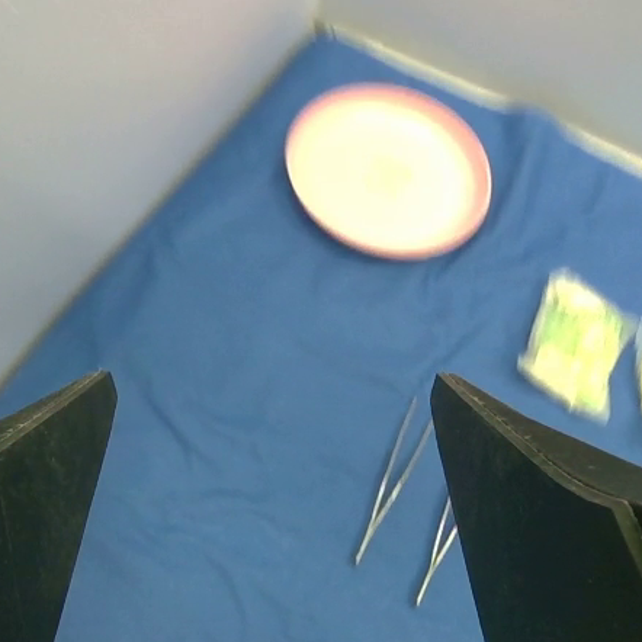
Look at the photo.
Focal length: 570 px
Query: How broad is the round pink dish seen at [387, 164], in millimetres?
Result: 200
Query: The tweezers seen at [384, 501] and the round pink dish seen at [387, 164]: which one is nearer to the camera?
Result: tweezers
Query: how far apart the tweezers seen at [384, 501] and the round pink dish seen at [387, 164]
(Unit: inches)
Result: 13.1
